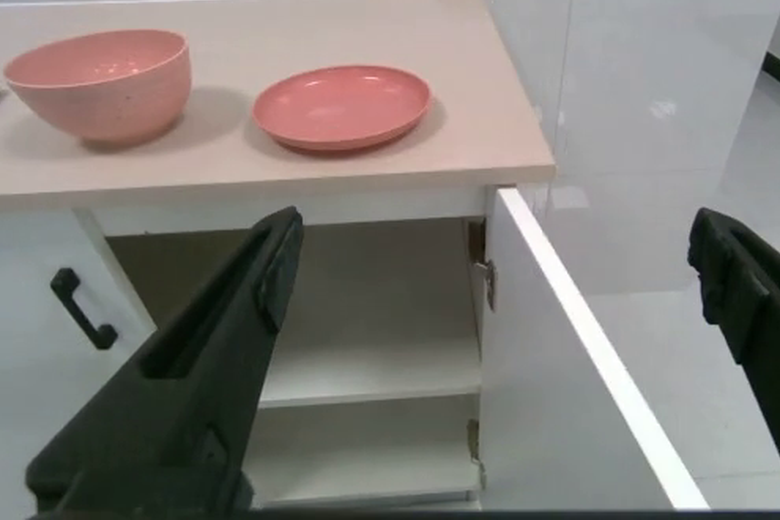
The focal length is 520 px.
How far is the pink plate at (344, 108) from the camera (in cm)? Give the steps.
Physical size: about 16.5 cm
Edges: (254, 108), (427, 108)
Size in pixels = 427 - 254 = 173 px
Distance from the camera = focal length * physical size / size in pixels = 520 * 16.5 / 173 = 49.6 cm
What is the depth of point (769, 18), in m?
0.947
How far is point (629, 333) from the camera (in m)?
1.234
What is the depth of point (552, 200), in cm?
120.2
